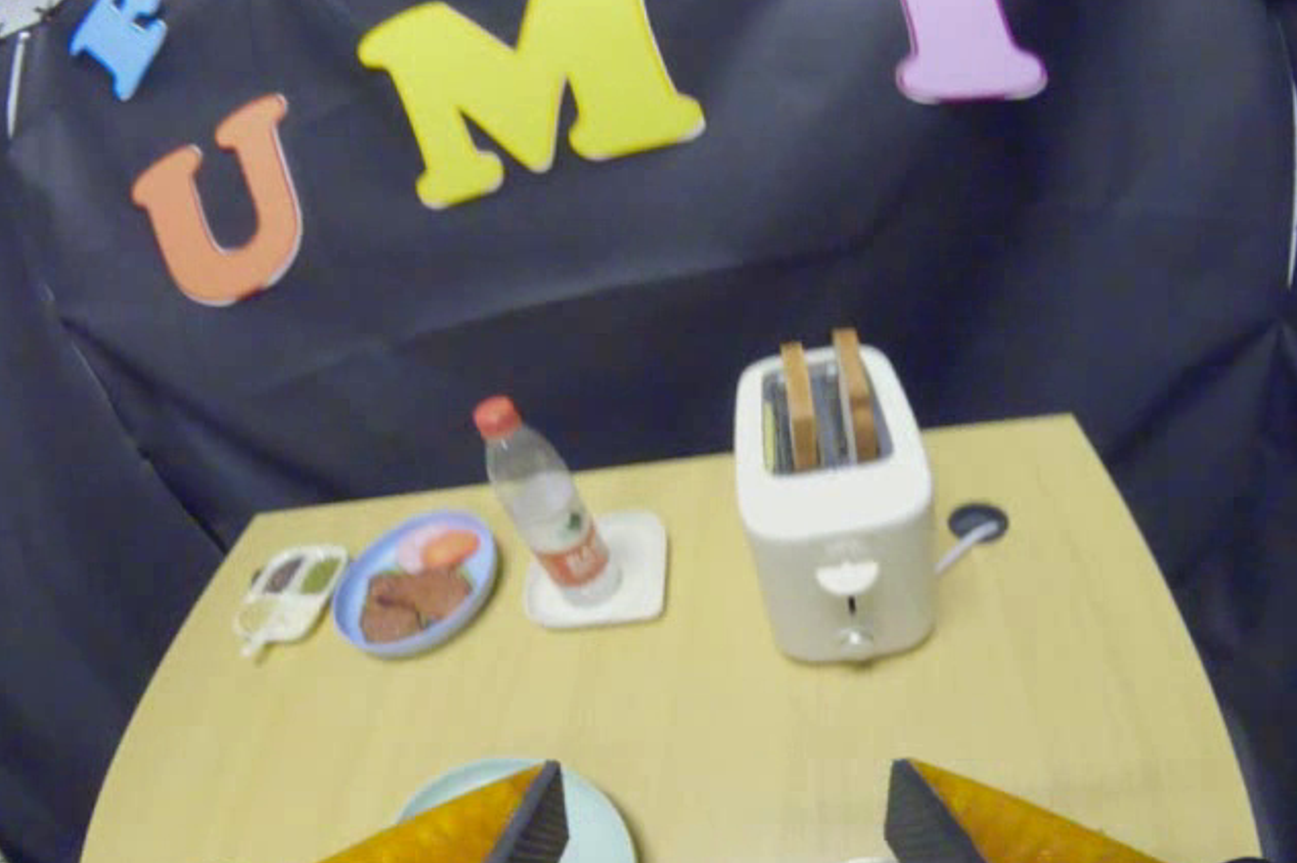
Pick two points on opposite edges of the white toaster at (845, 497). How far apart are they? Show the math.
Physical size ≈ 11.7 cm
Opposite edges: (745, 525), (932, 474)
Apparent size = sqrt((932 - 745)^2 + (525 - 474)^2) = 194 px
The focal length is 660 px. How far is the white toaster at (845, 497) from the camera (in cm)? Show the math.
Distance from the camera = focal length * physical size / apparent size = 660 * 11.7 / 194 = 39.8 cm
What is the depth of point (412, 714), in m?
0.505
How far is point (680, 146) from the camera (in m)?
0.602
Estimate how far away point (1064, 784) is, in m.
0.354
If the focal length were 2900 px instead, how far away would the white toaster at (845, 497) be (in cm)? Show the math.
Distance from the camera = focal length * physical size / apparent size = 2900 * 11.7 / 194 = 174.9 cm
